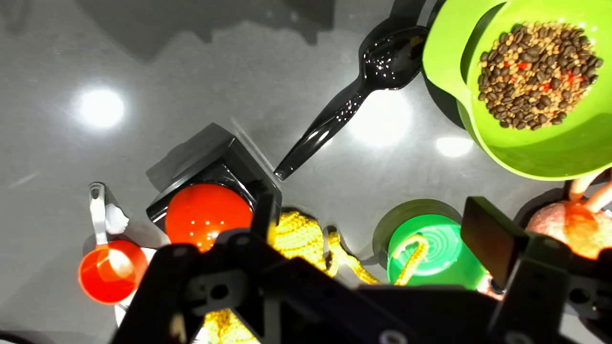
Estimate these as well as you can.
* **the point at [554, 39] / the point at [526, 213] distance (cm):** 21.0
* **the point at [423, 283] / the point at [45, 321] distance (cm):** 55.5
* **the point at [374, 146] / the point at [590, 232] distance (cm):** 25.2
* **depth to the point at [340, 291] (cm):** 8.5
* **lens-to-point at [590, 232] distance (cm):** 38.5
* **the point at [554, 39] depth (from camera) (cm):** 35.5
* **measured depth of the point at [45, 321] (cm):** 52.6
